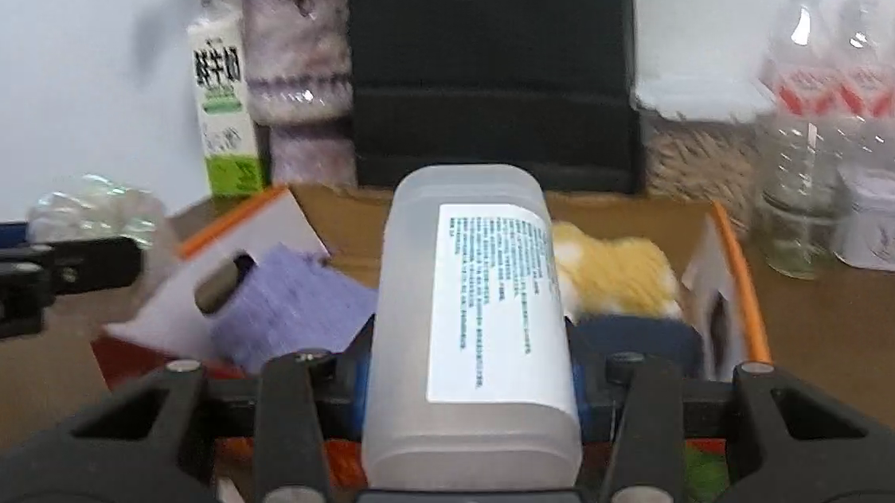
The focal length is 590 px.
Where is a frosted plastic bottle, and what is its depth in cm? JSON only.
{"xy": [471, 399], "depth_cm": 8.9}
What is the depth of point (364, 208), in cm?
45.3
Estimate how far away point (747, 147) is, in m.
0.44
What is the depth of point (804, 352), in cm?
32.3
